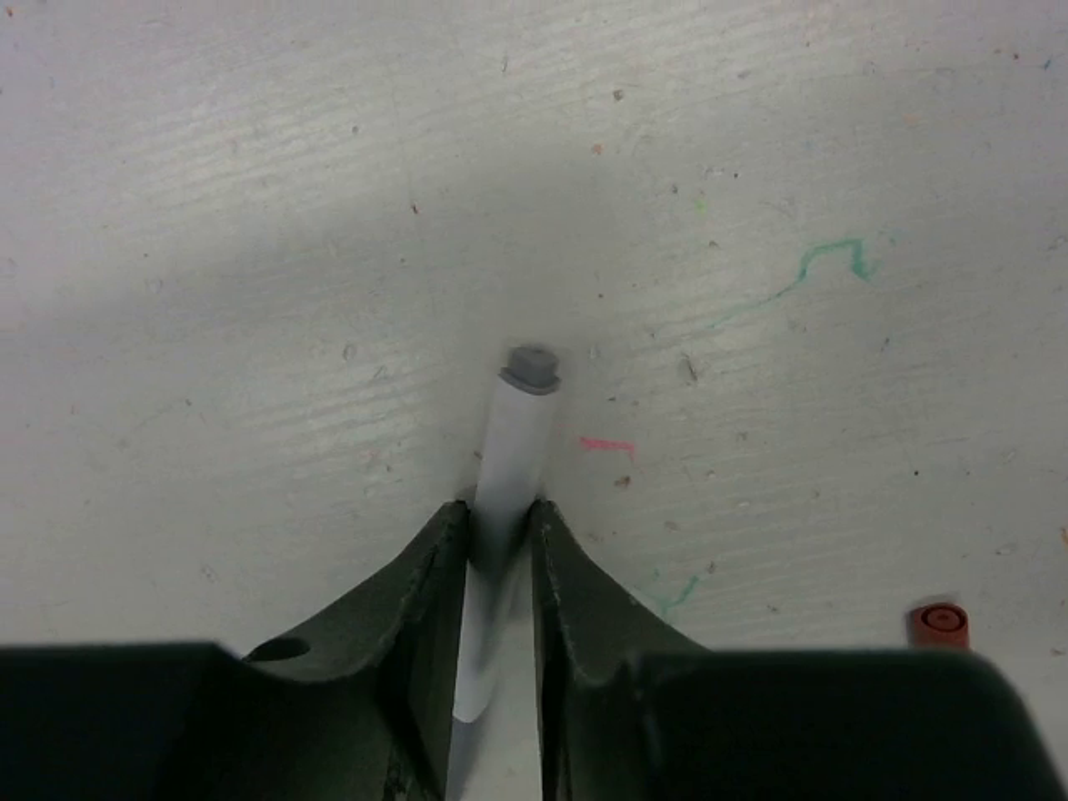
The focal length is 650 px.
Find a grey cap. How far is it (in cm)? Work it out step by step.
Location: (531, 366)
Opposite edges: (509, 358), (560, 382)
Size in pixels = √((560 − 509)² + (382 − 358)²) = 56 px
Actual size ≈ 1.2 cm
Distance = focal length × actual size ÷ size in pixels = 650 × 1.2 ÷ 56 = 13.9 cm
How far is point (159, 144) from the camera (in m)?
0.12
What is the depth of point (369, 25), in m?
0.12
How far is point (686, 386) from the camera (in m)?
0.14
